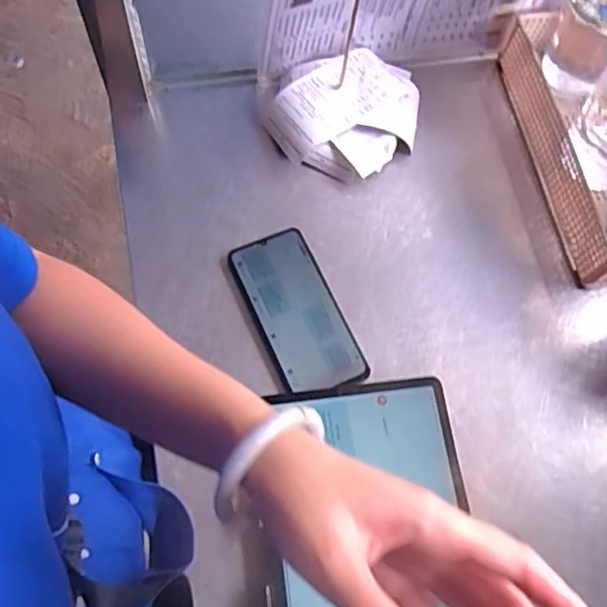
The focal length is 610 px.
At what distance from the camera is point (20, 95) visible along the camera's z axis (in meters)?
1.664

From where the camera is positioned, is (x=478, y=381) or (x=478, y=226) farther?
(x=478, y=226)

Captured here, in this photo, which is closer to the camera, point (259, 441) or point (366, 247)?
point (259, 441)

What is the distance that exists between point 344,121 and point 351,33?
3.98 inches

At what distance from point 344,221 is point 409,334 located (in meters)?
0.135

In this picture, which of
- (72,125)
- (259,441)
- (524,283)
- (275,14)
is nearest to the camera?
(259,441)

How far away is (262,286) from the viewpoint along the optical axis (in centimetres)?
58.5

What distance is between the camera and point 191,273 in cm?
59.2

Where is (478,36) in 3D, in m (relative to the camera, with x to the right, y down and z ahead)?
(0.199, -0.304, 0.694)

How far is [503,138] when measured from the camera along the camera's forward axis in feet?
2.354

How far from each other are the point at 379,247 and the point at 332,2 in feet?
0.770

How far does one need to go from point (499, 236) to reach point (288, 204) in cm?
23.9

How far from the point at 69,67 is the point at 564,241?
1.487 m

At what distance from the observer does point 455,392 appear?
1.844ft

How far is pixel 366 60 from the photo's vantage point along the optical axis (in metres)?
0.656

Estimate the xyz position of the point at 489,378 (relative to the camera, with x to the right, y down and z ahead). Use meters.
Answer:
(0.174, 0.070, 0.570)

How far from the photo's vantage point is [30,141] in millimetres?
1629

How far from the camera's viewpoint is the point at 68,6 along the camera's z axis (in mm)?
1747

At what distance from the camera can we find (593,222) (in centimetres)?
60.7

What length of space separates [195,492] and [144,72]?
426mm

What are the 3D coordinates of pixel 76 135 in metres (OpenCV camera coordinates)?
(-0.602, -0.446, 1.618)

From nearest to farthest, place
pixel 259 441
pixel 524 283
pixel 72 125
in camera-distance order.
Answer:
pixel 259 441
pixel 524 283
pixel 72 125
